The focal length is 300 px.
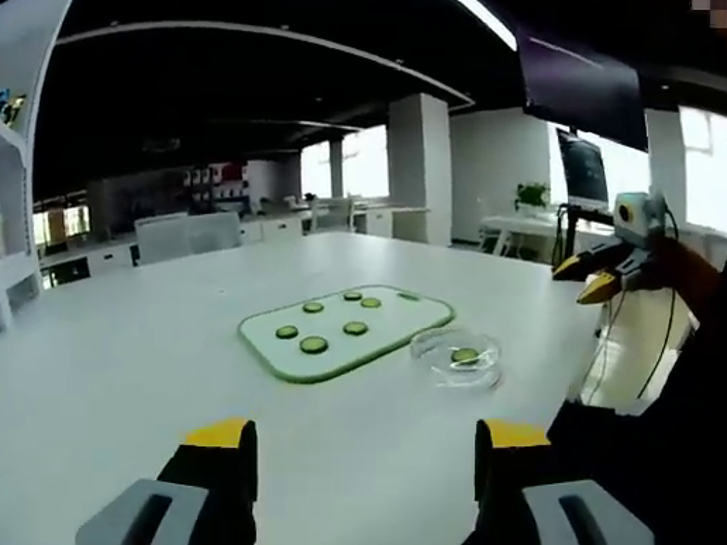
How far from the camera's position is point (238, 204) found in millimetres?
5469

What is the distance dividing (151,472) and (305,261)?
28.54 inches

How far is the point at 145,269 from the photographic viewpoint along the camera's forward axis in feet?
2.718

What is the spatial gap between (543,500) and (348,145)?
6555mm

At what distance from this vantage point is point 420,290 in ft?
1.807

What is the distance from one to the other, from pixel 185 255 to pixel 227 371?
99.5 centimetres

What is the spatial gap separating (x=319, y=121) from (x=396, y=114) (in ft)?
5.294

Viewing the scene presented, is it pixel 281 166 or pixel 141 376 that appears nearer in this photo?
pixel 141 376

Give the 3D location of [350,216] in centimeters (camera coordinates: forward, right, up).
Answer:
(301.8, -13.7, 57.5)

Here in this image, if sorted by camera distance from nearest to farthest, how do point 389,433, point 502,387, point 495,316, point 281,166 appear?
point 389,433 → point 502,387 → point 495,316 → point 281,166

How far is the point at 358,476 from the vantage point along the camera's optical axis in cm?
17.0

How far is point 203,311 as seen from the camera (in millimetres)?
463

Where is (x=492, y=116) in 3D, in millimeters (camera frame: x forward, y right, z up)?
(4313, 2220, 2713)

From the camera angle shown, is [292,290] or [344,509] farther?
[292,290]

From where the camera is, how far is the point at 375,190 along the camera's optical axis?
5713mm

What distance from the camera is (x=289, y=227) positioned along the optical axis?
2.711 m

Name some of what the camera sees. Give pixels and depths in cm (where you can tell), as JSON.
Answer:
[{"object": "clear petri dish", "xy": [457, 356]}, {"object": "round white table", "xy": [114, 385]}, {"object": "green-rimmed cutting board", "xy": [389, 335], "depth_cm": 36.8}]

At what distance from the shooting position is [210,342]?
0.358m
